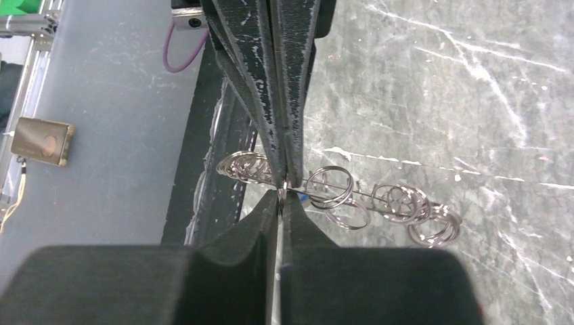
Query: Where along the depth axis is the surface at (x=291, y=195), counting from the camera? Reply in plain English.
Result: Estimated at 5.2 inches.
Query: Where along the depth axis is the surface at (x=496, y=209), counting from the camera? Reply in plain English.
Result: Estimated at 12.1 inches.
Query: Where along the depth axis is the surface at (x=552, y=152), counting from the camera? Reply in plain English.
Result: Estimated at 11.7 inches.
